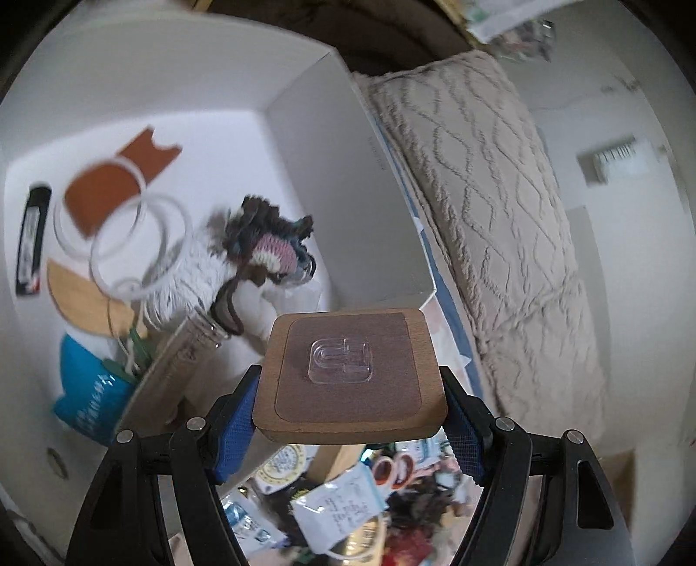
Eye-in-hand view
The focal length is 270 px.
How far away from the viewer does the textured pillow at (492, 209) sit? A rough figure will do. Write numbers in words. Four hundred eighty-two millimetres
Estimate, in the real 3D scene, the distance from the white box at (348, 144) to the square wooden block at (348, 375). A rough figure will do. Write numbers in words. Two hundred two millimetres
How far is the surface at (288, 473) to the surface at (138, 217)? A rough figure will do. Write numbers in words. Two hundred thirty millimetres
The square wooden block at (348, 375) and the white box at (348, 144): which one is nearer to the camera? The square wooden block
Tell me which of the surface at (494, 111) and the surface at (322, 308) sits nearer to the lens. The surface at (322, 308)
Can you tell how much farther the camera is from the surface at (250, 142) than from the surface at (326, 505)? A rough figure will do. Write numbers in words. Forty-eight millimetres
The surface at (138, 217) and the surface at (288, 473): which is further from the camera? The surface at (288, 473)
